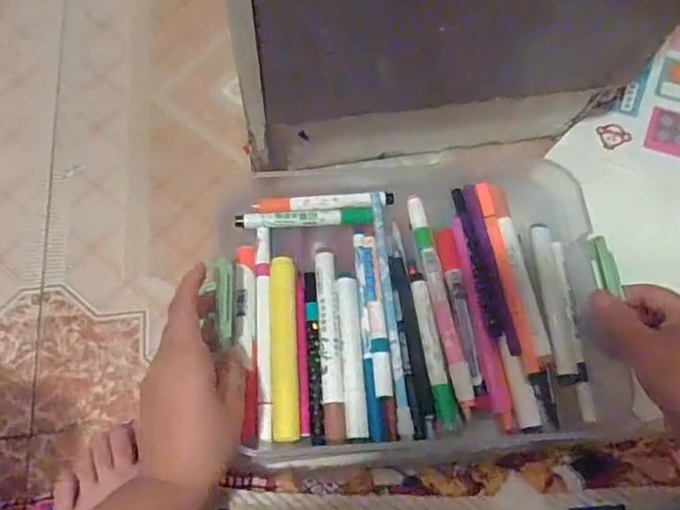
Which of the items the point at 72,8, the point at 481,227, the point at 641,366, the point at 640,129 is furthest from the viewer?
the point at 72,8

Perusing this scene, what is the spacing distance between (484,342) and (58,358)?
0.338 meters

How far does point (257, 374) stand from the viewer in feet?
1.386

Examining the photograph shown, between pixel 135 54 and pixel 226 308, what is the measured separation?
1.112ft

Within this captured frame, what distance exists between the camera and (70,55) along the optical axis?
595 millimetres

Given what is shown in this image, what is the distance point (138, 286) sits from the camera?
1.644 ft

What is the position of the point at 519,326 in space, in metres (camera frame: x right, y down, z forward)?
(0.131, 0.052, 0.426)

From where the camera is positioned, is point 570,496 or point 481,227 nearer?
point 570,496

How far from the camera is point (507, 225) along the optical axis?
0.463 metres

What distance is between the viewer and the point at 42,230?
0.518 meters

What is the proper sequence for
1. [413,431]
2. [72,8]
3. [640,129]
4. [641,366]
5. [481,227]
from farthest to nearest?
[72,8] → [640,129] → [481,227] → [413,431] → [641,366]

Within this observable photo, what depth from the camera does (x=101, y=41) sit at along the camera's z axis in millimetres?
602

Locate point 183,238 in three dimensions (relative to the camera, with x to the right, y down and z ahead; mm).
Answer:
(-141, -15, 524)

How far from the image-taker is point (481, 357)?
418mm

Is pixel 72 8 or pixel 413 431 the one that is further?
pixel 72 8

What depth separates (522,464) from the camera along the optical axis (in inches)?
15.96

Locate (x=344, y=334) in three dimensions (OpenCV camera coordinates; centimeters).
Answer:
(0.4, 5.9, 43.1)

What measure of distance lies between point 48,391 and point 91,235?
13.8 centimetres

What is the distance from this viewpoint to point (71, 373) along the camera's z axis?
470 mm

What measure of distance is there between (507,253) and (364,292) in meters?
0.116

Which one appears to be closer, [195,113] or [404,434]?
[404,434]

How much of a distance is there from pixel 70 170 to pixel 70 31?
0.543 ft

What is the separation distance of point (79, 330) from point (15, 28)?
0.354 m
